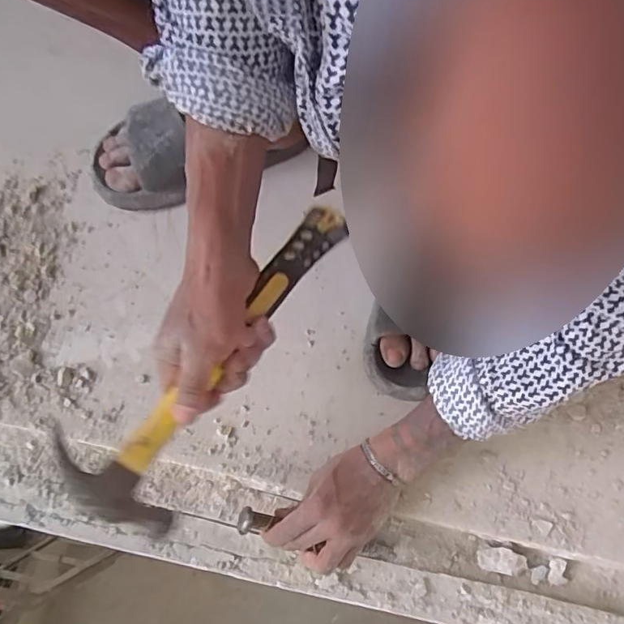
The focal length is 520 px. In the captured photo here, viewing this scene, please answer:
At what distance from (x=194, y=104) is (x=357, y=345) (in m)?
0.297

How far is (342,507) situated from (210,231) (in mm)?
265

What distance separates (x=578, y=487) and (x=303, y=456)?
296mm

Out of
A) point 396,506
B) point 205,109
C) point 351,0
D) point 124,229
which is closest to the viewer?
point 351,0

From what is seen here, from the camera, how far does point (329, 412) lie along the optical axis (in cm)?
56.2

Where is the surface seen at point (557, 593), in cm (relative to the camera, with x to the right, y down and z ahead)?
(27.7, 31.6, 51.6)

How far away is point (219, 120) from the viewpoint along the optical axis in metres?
0.402

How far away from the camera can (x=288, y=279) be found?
1.482 ft

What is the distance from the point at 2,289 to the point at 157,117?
0.268 m

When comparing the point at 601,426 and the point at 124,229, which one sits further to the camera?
the point at 124,229

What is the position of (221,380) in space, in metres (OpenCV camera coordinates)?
(-0.073, 0.061, 0.437)

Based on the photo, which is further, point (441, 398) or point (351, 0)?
point (441, 398)

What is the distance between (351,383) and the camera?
1.885 feet

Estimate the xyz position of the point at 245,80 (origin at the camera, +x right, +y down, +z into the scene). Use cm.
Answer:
(-4.2, -15.4, 39.8)

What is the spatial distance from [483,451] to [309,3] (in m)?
0.431

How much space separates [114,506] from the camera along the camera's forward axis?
16.19 inches

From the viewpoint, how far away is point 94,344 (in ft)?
2.030

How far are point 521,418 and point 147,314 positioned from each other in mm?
433

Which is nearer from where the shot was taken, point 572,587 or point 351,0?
point 351,0

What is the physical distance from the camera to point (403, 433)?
462 mm

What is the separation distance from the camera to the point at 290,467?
541mm

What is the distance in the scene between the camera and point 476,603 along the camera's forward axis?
0.503m

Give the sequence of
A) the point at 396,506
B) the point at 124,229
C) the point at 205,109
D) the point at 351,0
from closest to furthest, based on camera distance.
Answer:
the point at 351,0 → the point at 205,109 → the point at 396,506 → the point at 124,229
